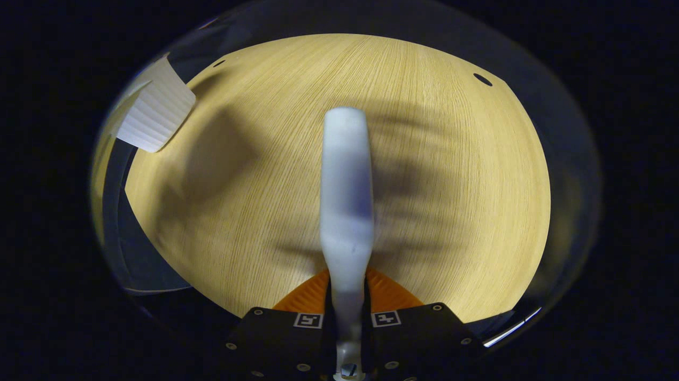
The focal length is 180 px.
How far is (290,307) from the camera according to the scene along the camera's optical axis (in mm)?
75

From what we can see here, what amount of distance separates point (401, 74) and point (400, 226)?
21.1 cm

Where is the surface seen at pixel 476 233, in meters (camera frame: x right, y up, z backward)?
(0.131, -0.046, -0.120)

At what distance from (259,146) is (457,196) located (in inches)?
7.85

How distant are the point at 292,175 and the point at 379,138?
0.087m

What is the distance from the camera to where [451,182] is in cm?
13.2

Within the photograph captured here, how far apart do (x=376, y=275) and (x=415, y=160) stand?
0.371 feet

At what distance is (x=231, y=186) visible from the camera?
151mm

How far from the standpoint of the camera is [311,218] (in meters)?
0.137

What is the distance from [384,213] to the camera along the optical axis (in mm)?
133

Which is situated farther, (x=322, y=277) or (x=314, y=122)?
(x=314, y=122)

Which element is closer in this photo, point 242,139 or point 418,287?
point 418,287

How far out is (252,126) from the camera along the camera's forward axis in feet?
0.534

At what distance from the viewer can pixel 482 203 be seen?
125 mm

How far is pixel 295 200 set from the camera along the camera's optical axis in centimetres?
14.2

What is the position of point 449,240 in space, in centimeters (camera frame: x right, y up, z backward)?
(9.7, -5.0, -12.3)
